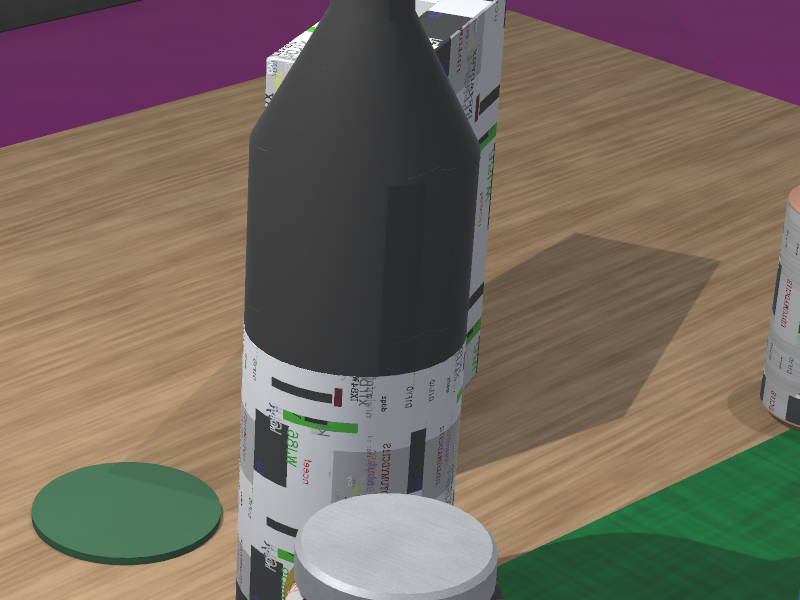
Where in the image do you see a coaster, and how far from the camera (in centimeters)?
(126, 513), 102.1 centimeters

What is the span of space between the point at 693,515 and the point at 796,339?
0.123m

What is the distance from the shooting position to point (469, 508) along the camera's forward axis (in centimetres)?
105.1

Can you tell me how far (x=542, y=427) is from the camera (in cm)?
113.0

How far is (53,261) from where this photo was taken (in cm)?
128.3

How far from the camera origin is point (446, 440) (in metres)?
0.862

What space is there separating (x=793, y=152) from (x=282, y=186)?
0.783 meters

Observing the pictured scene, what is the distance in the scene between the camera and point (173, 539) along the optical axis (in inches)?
39.46

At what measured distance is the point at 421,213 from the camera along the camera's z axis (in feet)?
2.637

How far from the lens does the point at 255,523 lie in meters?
0.874

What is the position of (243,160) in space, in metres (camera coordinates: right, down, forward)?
(-0.103, -0.092, 1.446)

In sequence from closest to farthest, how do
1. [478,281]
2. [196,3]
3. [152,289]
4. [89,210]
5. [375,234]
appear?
[375,234], [478,281], [152,289], [89,210], [196,3]

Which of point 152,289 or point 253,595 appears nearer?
point 253,595

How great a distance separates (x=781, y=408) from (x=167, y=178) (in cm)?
46.1

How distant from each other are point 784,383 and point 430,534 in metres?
0.441

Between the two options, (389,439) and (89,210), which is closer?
(389,439)

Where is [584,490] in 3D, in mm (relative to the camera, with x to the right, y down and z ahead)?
(90, 93, 1073)

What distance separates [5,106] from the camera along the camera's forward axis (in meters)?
3.289
